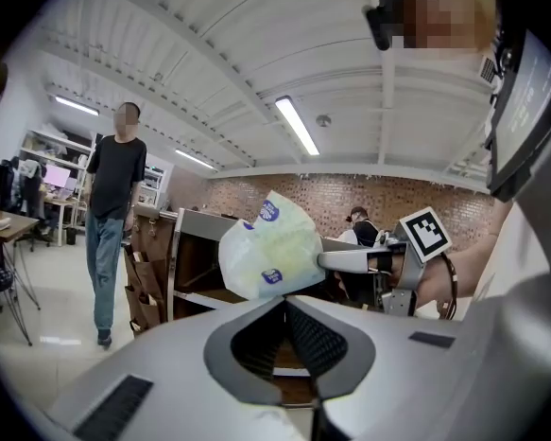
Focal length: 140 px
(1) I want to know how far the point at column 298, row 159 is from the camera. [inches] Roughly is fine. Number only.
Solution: 112
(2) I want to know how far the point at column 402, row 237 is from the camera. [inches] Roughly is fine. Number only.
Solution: 6
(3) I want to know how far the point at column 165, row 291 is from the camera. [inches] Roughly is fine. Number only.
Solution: 17
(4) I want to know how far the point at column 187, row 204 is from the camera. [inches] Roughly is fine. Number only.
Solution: 153
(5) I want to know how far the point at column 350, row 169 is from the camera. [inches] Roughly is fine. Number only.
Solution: 97
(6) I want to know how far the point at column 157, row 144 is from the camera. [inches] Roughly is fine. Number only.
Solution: 103
